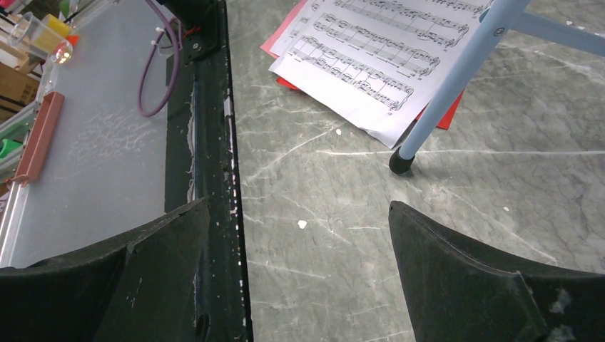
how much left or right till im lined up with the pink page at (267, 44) 0.053 meters to the left.
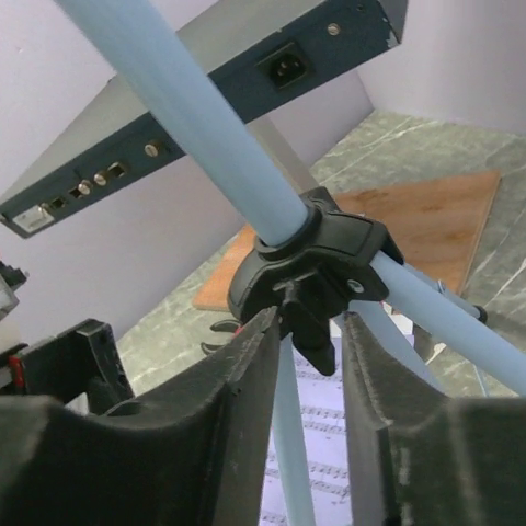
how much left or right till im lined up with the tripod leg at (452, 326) 0.049 meters to the right.
